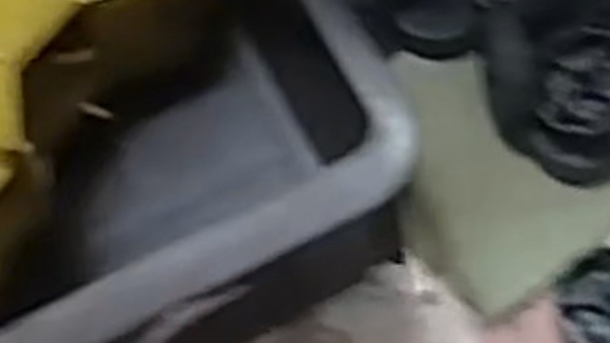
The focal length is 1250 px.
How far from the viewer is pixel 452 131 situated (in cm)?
46.0

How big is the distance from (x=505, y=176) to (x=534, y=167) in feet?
0.037

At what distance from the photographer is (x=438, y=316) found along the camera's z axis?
0.432 m

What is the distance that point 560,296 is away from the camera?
1.385 feet

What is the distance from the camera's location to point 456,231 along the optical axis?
44.6 cm

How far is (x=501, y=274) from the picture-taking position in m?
0.435

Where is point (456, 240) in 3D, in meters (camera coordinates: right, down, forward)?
(0.054, 0.025, 0.445)

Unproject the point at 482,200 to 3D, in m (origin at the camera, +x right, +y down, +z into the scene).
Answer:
(0.064, 0.011, 0.450)

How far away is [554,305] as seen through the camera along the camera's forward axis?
0.424 meters

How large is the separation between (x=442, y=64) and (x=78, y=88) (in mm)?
133

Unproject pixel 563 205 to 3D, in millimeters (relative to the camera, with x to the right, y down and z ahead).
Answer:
(93, 13, 446)

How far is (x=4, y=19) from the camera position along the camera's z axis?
0.422 m

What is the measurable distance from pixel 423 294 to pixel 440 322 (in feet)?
0.037

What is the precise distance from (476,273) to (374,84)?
0.107m

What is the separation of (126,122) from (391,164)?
149mm

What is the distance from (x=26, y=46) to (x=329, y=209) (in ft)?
0.429

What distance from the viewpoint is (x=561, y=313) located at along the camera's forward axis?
421mm

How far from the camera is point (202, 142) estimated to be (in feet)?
1.542
